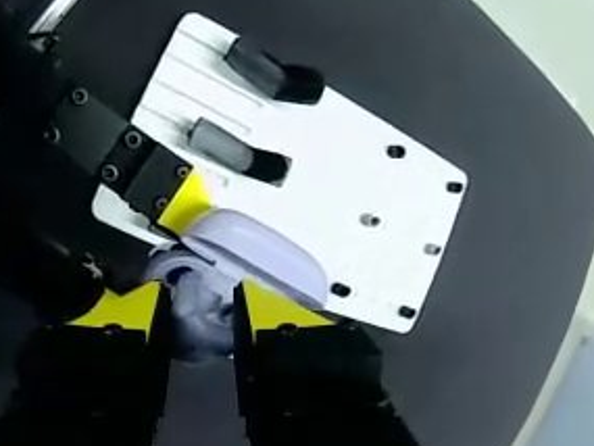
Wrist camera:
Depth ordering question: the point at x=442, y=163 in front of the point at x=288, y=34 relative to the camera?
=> no
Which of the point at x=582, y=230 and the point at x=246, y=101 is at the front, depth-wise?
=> the point at x=246, y=101
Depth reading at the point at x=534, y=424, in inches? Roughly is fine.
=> 24 inches
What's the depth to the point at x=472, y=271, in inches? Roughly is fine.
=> 17 inches
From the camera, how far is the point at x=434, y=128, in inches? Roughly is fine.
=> 15 inches
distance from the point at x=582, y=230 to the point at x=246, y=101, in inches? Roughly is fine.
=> 21 inches
